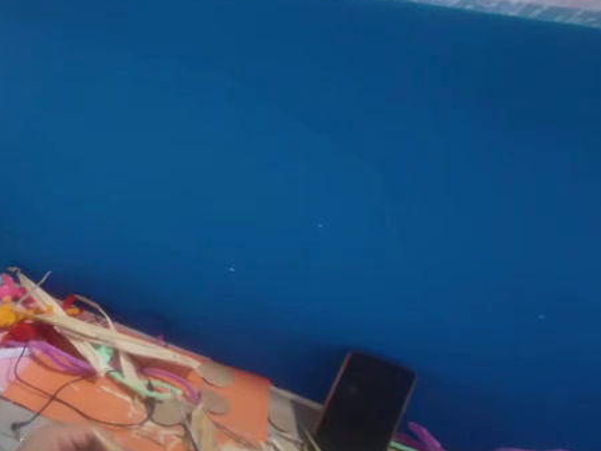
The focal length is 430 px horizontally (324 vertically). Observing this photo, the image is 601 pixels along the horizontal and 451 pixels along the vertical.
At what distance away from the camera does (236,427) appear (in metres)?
0.517

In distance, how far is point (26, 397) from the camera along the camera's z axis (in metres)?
0.395

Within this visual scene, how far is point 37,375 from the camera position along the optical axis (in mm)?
426

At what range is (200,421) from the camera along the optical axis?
1.570ft

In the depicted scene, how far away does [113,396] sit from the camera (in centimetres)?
46.0

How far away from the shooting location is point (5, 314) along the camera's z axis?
0.453m
